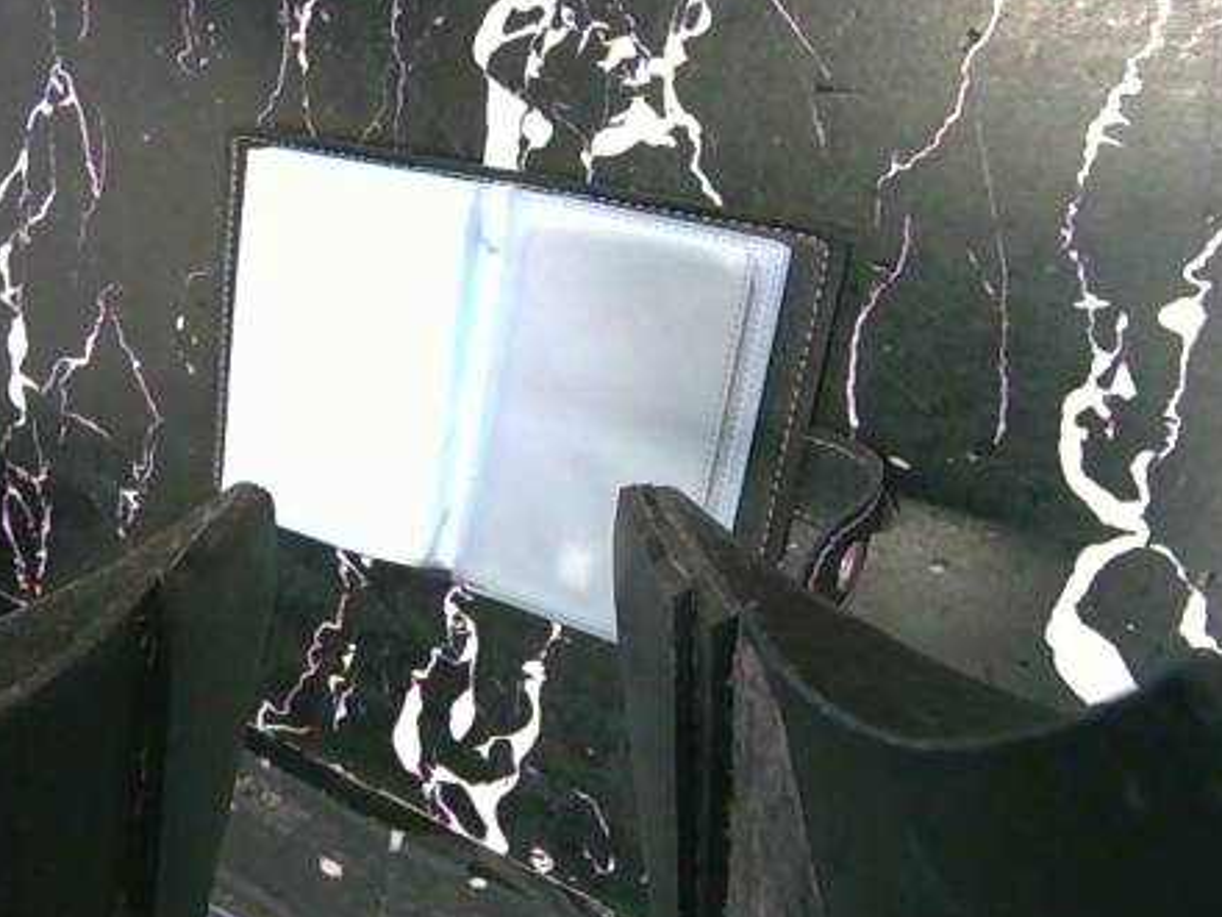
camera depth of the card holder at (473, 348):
26.0 centimetres.
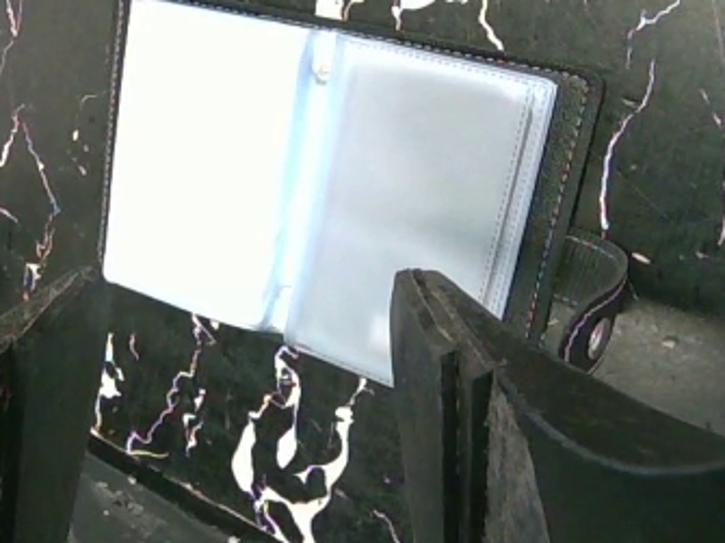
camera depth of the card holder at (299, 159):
25.7 centimetres.
